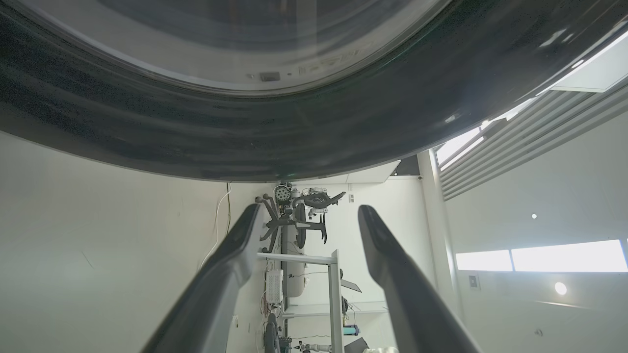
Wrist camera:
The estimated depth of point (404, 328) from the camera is 0.056 m.
